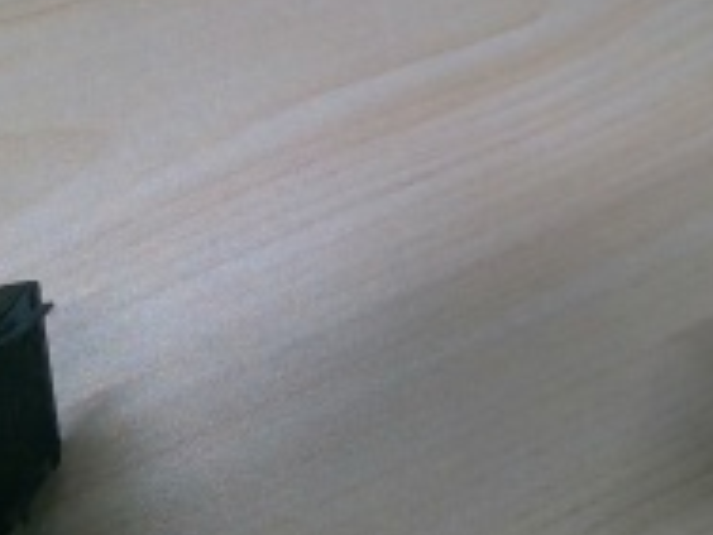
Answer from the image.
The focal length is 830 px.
The spot at pixel (36, 100) — depth (m)?
0.128

How far back from the lens is the spot at pixel (699, 13) (m)?
0.139

Which is farther away in this picture, the spot at pixel (703, 294) or the spot at pixel (13, 514)?
spot at pixel (703, 294)

What's the distance to the spot at pixel (415, 146) from the camera position (m)?
0.125

